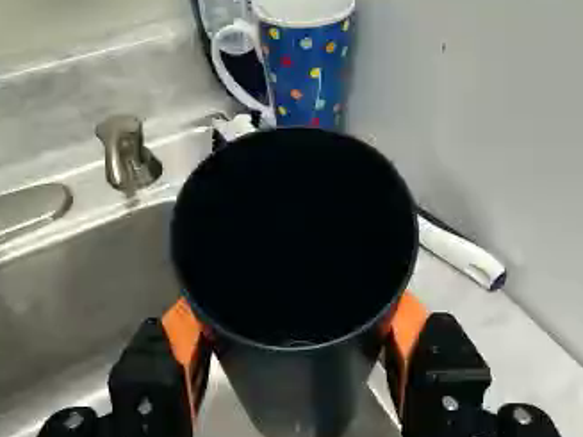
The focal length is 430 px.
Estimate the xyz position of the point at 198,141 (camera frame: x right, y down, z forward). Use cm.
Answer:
(-10.2, -8.4, 46.7)

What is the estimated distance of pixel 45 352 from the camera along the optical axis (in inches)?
17.19

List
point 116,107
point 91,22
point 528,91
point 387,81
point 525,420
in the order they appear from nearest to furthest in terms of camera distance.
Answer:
point 525,420 < point 528,91 < point 387,81 < point 91,22 < point 116,107

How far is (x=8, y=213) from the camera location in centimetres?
38.8

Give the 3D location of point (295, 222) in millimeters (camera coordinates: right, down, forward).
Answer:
(2, 2, 171)

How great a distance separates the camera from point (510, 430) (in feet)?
0.38

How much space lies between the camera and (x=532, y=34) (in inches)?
9.55

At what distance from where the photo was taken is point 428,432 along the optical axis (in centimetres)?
11.5

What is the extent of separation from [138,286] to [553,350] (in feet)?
1.25

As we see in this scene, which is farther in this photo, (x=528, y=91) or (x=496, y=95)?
(x=496, y=95)

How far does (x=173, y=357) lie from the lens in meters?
0.14

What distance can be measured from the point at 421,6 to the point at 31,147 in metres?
0.40

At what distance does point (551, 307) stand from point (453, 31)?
0.21 m

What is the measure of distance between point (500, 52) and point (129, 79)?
1.179ft

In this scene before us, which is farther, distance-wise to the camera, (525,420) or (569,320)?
(569,320)

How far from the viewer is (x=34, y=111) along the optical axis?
0.42 meters

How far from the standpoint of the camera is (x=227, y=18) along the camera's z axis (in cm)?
40.4

